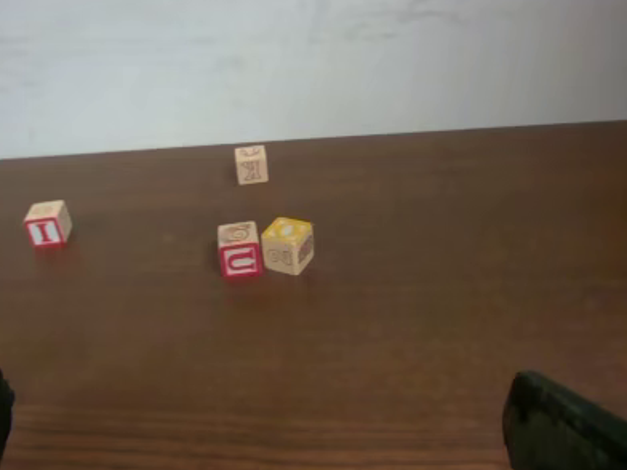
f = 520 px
Along the direction of approach, how far does the pale beige block @ [250, 155] lie ahead of the tips?
(a) 43cm (b) 26cm (c) 15cm
Answer: (a)
In the approach direction, what's the distance between the fingertips and the wooden block @ [288, 246]?
(a) 27cm (b) 9cm (c) 15cm
Answer: (a)
Should the end effector go left or right so it's aligned with the wooden block @ [288, 246]?
(a) right (b) left
Answer: (a)
